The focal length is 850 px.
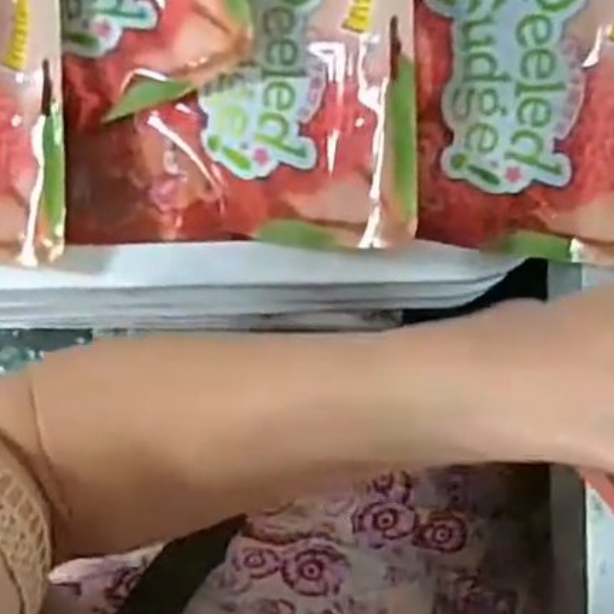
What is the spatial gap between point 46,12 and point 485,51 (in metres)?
0.186

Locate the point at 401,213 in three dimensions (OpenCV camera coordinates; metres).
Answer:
(0.038, -0.037, 0.348)

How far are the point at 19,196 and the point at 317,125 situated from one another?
0.136 m

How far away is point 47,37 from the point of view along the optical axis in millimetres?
377

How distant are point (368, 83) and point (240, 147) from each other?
6.0 centimetres

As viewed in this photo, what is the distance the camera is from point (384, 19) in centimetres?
35.1

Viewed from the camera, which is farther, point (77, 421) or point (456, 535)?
point (456, 535)

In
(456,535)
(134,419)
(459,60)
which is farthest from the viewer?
(456,535)

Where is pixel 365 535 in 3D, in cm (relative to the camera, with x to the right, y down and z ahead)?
(3.0, 11.5, 41.6)

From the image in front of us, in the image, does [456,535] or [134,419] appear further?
[456,535]

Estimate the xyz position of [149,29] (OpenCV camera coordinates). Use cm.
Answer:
(-6.8, -11.9, 38.0)

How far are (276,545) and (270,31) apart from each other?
0.744 feet

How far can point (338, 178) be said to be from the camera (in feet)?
1.199

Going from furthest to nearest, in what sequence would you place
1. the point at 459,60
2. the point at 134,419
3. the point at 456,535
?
the point at 456,535, the point at 459,60, the point at 134,419

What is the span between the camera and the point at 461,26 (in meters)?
0.355

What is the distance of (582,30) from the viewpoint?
350mm

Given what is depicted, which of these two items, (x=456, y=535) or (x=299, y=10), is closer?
(x=299, y=10)

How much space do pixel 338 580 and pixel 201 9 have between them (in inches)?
10.45

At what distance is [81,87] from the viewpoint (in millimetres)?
397

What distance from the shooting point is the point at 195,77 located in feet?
1.225

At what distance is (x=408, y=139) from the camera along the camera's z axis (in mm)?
344

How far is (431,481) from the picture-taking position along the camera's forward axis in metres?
0.451

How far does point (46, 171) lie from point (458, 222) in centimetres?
18.4
